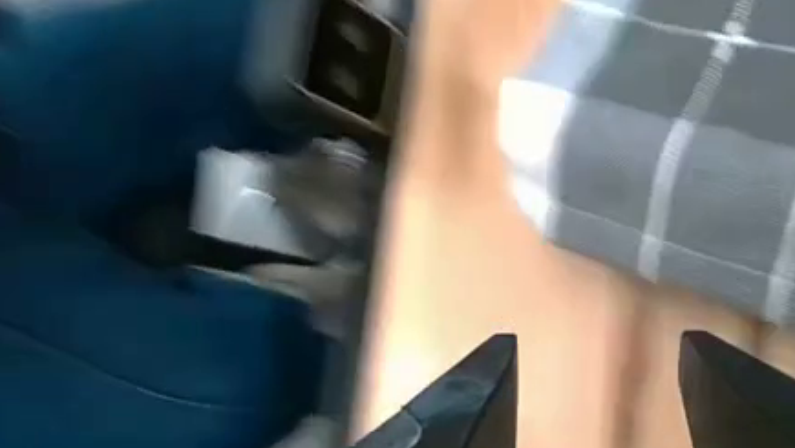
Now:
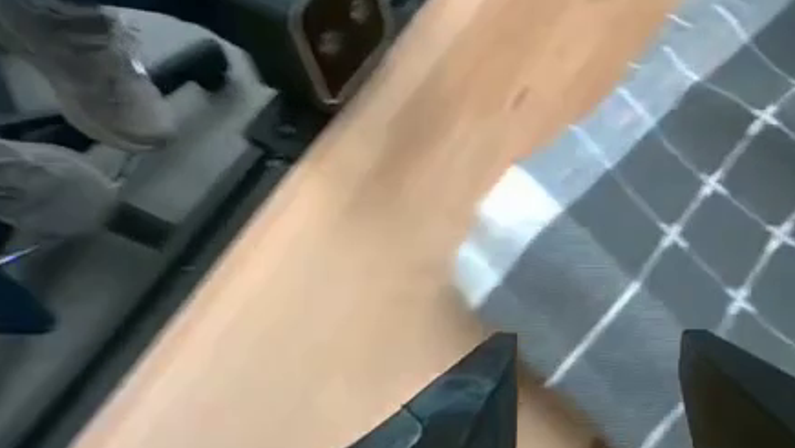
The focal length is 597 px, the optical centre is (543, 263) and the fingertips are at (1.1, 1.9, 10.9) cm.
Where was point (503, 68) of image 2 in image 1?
out of view
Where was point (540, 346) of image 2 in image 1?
[620, 245]
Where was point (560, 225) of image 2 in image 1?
[584, 113]
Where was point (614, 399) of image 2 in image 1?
[717, 265]
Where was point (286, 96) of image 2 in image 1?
[353, 138]
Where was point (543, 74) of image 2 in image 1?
out of view
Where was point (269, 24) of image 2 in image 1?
[288, 103]
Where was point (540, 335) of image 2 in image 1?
[616, 233]
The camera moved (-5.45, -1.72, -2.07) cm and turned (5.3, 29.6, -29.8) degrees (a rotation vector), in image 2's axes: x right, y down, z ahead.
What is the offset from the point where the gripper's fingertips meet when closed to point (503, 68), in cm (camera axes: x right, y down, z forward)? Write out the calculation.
Same point in image 1: out of view, so can't triangulate
Depth by eye ≈ 23.6 cm
Right of the camera = (x - centre x) × depth / focal length = (503 - 543) × 23.6 / 597 = -1.6 cm
Down from the camera = (y - centre y) × depth / focal length = (68 - 263) × 23.6 / 597 = -7.7 cm
Offset = (right, down, depth) - fingertips = (-1.6, -7.7, 23.6) - (1.1, 1.9, 10.9) = (-2.7, -9.6, 12.7) cm
Between the fingers? no
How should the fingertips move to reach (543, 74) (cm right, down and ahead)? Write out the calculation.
Same point in image 1: out of view, so can't triangulate
Depth by eye ≈ 23.6 cm
Right of the camera = (x - centre x) × depth / focal length = (543 - 543) × 23.6 / 597 = 0.0 cm
Down from the camera = (y - centre y) × depth / focal length = (74 - 263) × 23.6 / 597 = -7.5 cm
Offset = (right, down, depth) - fingertips = (0.0, -7.5, 23.6) - (1.1, 1.9, 10.9) = (-1.1, -9.4, 12.7) cm
Between the fingers? no
